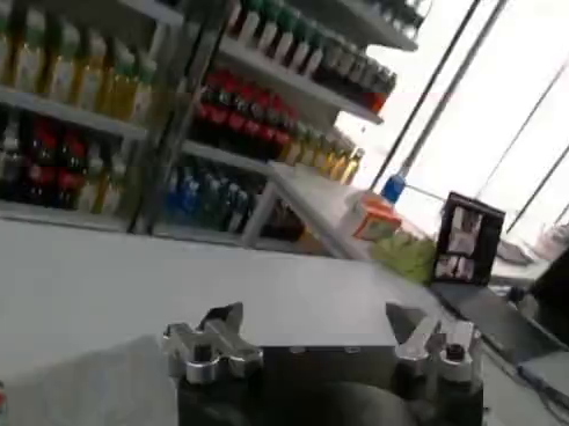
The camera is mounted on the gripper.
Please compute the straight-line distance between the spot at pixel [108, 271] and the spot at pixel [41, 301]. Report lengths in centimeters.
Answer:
9.1 cm
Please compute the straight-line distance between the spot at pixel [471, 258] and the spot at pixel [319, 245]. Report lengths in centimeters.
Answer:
89.7 cm
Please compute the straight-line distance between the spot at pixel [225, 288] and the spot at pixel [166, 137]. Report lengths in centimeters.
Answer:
77.0 cm
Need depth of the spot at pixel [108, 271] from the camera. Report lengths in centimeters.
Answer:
47.5 cm
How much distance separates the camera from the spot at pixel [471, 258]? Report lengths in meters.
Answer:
1.060 m
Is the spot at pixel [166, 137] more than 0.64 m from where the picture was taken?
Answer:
Yes
